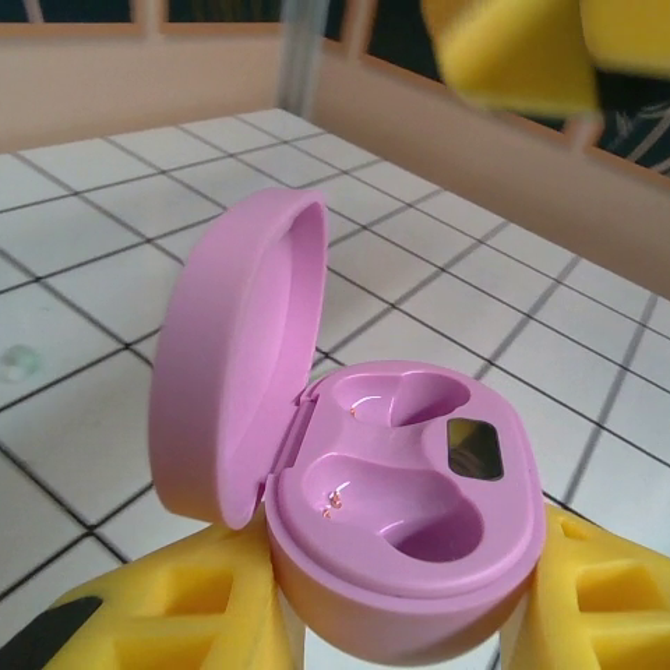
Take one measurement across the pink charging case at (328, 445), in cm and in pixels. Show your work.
Actual size ≈ 5.8 cm
Endpoints: (179, 280), (496, 630)
Size in the image = √((496 - 179)² + (630 - 280)²) = 472 px
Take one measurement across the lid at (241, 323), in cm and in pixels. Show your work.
Actual size ≈ 4.5 cm
Endpoints: (194, 515), (275, 188)
Size in the image = √((275 - 194)² + (515 - 188)²) = 337 px
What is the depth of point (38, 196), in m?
0.494
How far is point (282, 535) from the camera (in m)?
0.070
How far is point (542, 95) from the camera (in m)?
0.180
